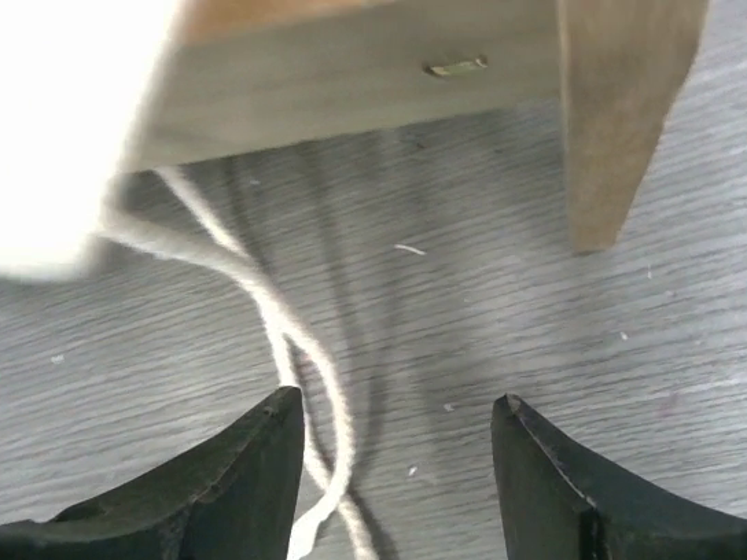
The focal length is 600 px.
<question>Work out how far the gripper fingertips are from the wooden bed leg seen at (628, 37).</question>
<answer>0.11 metres</answer>
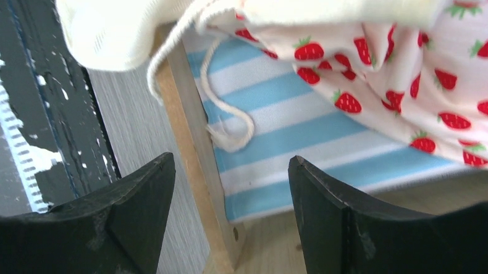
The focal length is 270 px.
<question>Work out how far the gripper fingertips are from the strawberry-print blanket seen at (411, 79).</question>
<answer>0.11 metres</answer>
